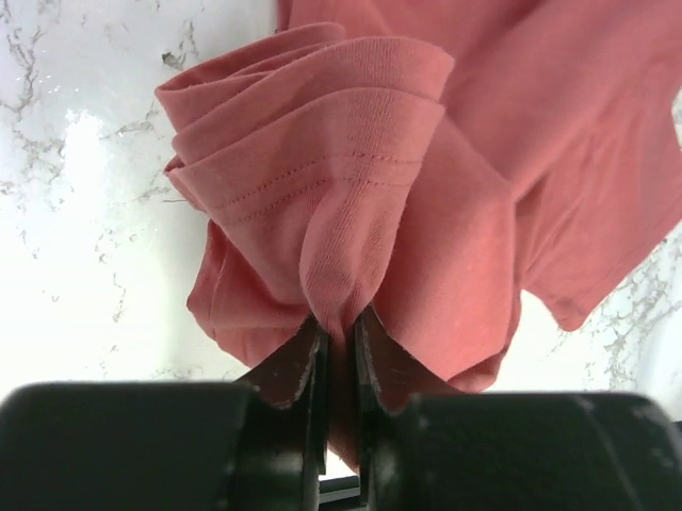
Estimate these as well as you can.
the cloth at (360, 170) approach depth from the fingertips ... 2.1 cm
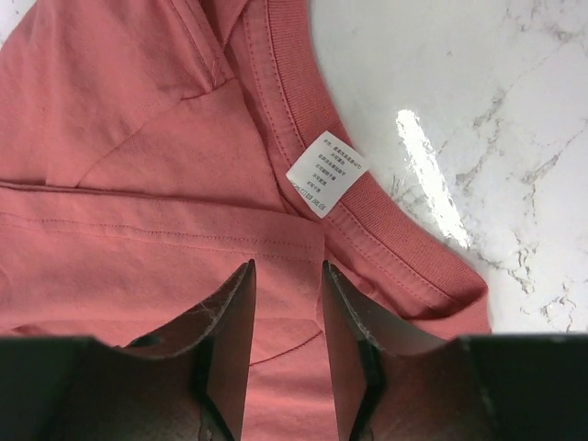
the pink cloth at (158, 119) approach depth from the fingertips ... 5.8 cm
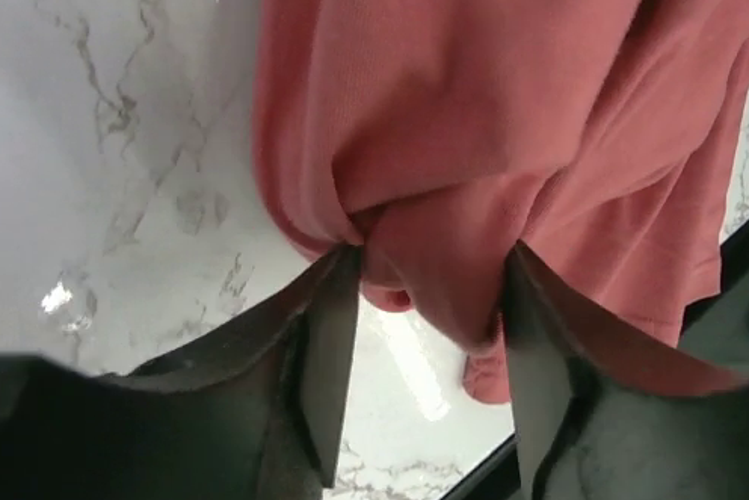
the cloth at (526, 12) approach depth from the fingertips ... 1.4 cm
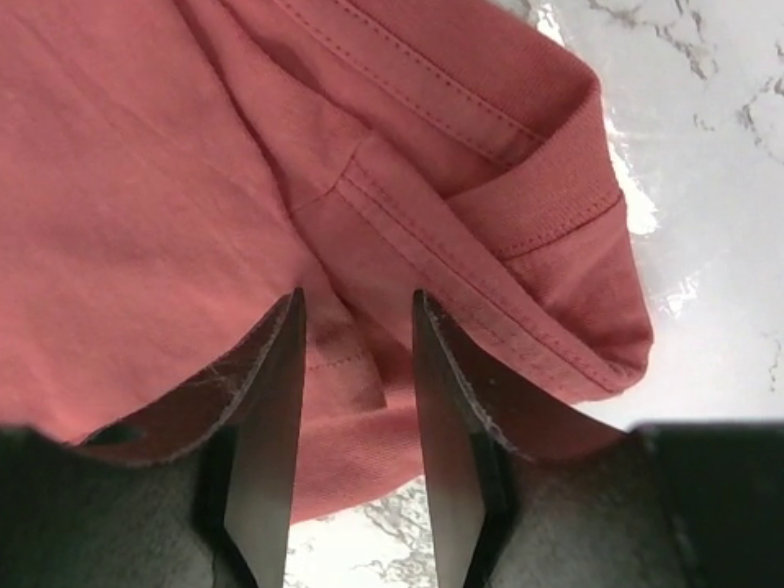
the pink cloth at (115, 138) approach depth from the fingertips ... 3.4 cm
